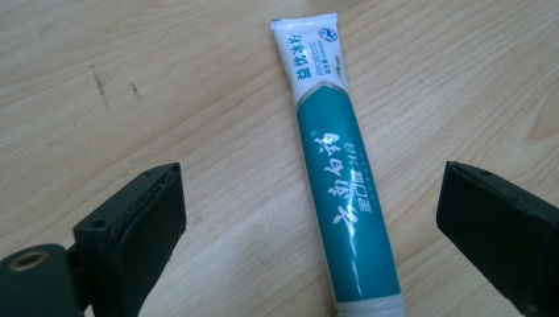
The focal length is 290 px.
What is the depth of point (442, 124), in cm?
17.2
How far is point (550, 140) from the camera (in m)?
0.16
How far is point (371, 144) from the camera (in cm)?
17.0
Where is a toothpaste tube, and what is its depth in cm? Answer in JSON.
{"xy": [357, 251], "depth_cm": 12.7}
